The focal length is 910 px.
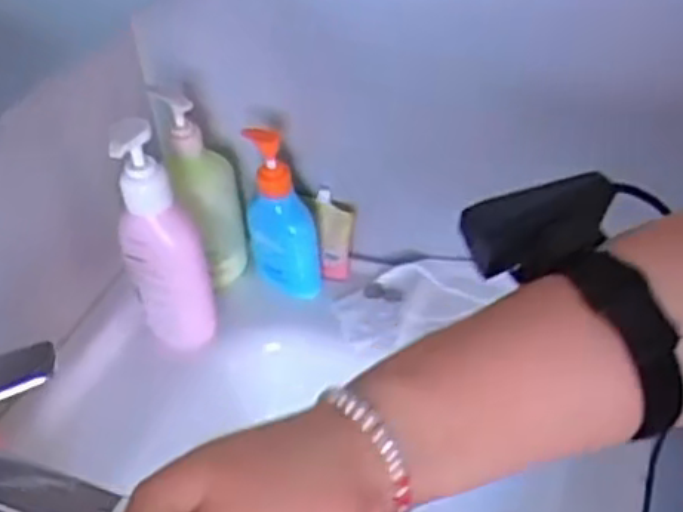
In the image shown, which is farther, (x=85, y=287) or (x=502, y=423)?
(x=85, y=287)

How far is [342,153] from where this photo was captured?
881mm

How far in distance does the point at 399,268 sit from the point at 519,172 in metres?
0.160

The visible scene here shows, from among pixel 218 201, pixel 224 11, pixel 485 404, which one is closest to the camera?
pixel 485 404

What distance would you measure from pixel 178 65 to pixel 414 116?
8.89 inches

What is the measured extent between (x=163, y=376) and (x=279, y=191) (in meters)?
0.204

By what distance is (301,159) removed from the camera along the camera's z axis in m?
0.899

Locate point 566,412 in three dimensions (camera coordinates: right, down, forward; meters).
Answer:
(0.093, 0.065, 0.372)

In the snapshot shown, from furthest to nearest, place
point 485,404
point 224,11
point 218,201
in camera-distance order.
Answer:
point 218,201 > point 224,11 > point 485,404

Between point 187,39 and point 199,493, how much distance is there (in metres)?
0.580

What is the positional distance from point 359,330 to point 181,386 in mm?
175

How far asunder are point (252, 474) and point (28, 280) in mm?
530

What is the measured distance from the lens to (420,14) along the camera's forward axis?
77.9 cm

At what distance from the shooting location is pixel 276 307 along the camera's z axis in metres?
0.900

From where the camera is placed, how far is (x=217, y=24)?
797 mm

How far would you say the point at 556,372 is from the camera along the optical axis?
14.50 inches

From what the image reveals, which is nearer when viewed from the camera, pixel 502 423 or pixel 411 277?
pixel 502 423

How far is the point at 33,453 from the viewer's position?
0.811 meters

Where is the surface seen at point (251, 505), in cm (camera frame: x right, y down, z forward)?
(-3.1, 8.7, 32.0)

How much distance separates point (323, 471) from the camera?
1.090 ft

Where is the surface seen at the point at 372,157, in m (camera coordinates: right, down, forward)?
(0.031, -0.097, 0.896)

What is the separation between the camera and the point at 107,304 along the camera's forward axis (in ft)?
2.805

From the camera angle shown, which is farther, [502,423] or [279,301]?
[279,301]
